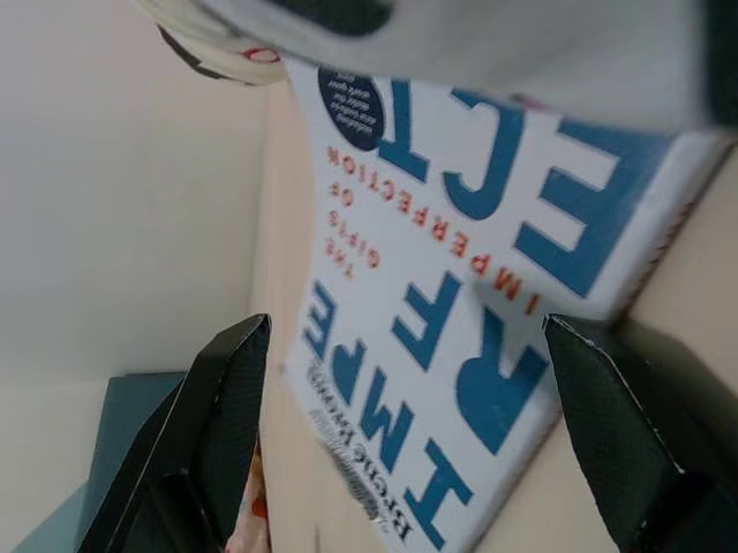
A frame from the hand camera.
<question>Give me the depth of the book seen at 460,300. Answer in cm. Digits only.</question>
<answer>12.8</answer>
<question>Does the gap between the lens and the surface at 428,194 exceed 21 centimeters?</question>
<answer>No.</answer>
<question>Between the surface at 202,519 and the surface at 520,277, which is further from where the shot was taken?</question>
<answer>surface at 520,277</answer>
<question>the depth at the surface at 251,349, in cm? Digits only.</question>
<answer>9.5</answer>
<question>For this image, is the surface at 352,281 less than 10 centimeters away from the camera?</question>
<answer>No.</answer>
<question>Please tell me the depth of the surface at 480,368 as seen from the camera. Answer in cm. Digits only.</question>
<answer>12.3</answer>
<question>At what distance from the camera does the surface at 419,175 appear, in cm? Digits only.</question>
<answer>13.8</answer>
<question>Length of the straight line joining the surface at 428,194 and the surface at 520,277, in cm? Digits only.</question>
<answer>4.1</answer>
